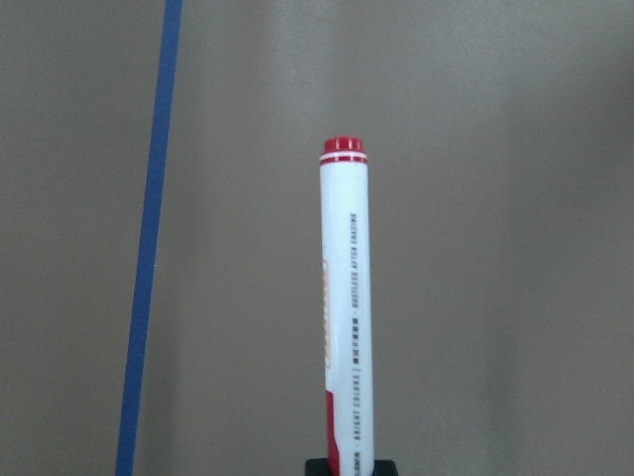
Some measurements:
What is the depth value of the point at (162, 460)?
28.1 cm
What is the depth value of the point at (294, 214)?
28.9 cm
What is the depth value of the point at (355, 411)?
13.3 cm
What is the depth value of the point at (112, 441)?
27.7 cm
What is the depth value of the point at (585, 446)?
31.2 cm
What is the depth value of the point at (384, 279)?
29.6 cm
